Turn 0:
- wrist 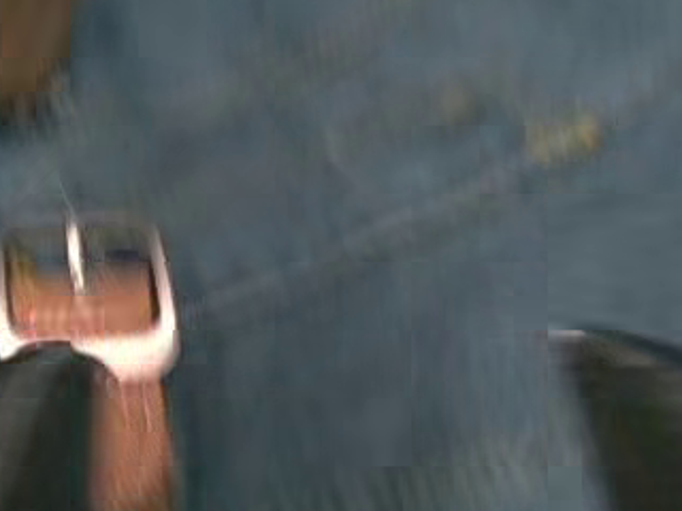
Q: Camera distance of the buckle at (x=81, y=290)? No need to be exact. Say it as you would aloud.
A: nineteen centimetres
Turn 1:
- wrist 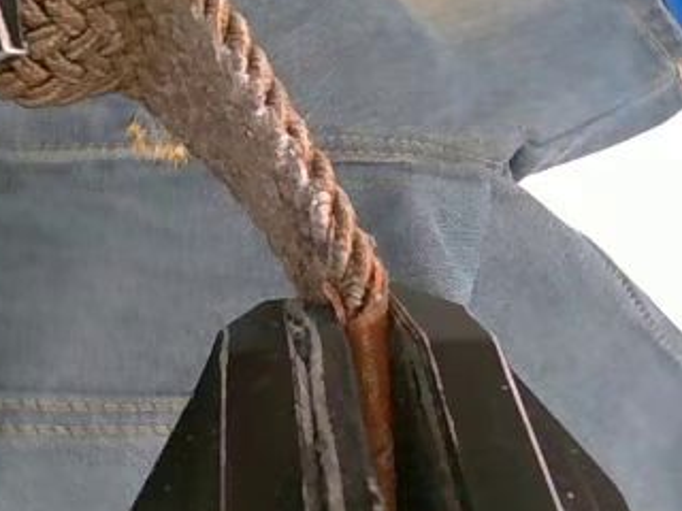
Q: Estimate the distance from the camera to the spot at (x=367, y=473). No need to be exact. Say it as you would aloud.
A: seven centimetres
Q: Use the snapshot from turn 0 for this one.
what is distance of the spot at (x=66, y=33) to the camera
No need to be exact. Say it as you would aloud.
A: twenty-four centimetres
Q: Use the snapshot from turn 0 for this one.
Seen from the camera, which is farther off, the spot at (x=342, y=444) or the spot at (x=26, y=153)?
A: the spot at (x=26, y=153)
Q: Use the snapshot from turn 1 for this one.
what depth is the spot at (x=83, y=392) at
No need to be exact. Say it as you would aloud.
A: twenty-one centimetres
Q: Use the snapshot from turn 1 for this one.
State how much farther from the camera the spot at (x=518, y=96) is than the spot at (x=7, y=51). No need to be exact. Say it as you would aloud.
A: twenty-four centimetres
